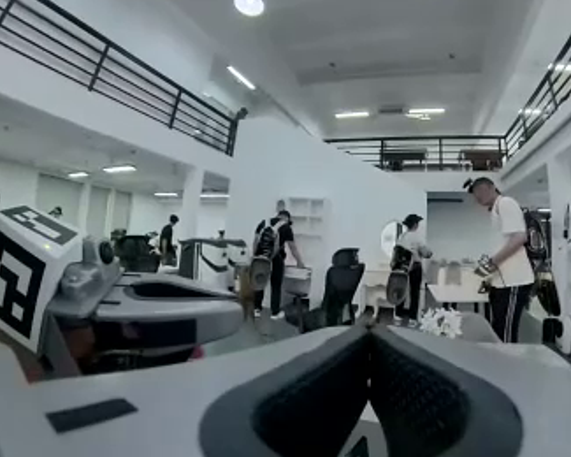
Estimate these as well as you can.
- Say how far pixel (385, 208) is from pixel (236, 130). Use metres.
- 3.683 m
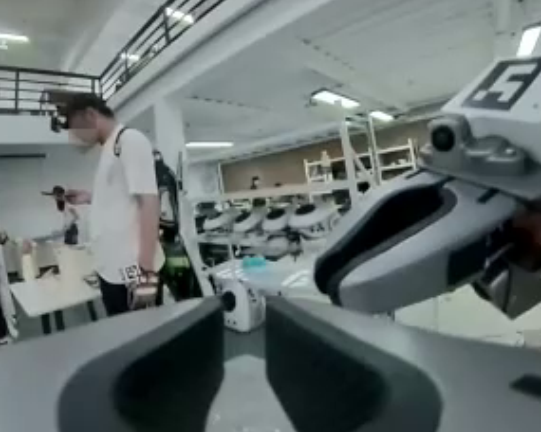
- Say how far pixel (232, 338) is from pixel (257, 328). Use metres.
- 0.217 m
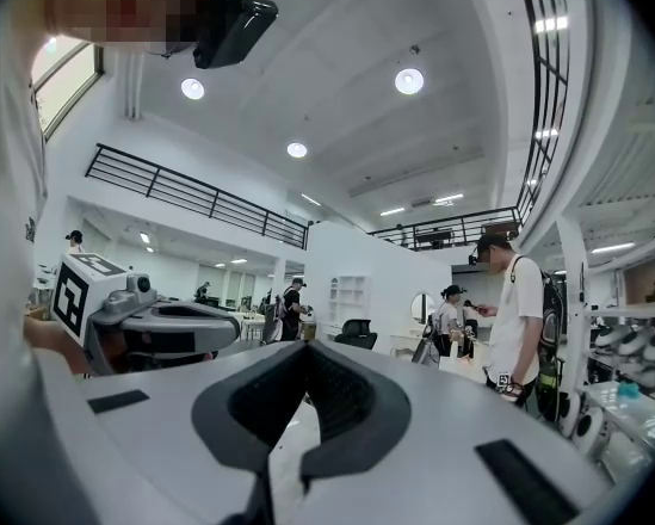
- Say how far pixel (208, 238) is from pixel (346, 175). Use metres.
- 5.104 m
